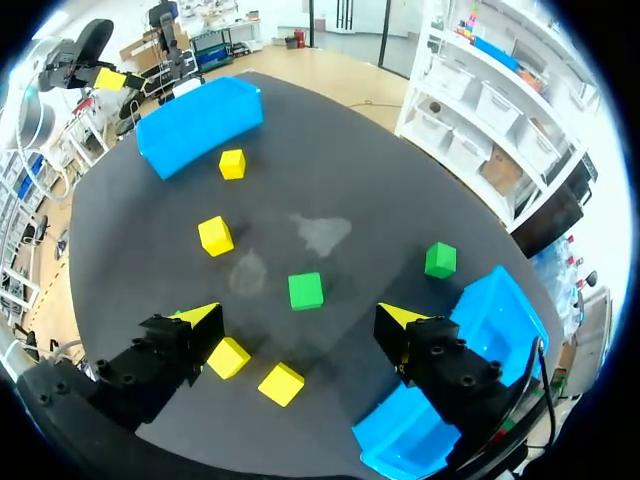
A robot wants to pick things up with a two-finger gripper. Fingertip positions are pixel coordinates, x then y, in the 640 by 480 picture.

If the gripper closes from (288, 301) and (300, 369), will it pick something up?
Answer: No

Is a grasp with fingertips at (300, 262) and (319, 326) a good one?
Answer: Yes

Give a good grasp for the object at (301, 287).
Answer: [[281, 295], [331, 291]]

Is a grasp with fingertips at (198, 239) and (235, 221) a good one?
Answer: Yes

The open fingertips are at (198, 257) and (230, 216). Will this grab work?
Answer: Yes

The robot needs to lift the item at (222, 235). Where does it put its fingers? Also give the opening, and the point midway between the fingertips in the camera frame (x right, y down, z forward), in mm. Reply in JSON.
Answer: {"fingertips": [[200, 248], [238, 231]], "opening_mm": 52, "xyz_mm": [-105, 8, 239]}

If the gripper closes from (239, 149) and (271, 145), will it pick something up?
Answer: No

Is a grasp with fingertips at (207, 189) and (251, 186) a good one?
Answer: No

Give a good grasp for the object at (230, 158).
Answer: [[218, 169], [251, 166]]

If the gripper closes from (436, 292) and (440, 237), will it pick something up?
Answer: Yes

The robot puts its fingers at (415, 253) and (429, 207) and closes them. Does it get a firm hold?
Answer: No

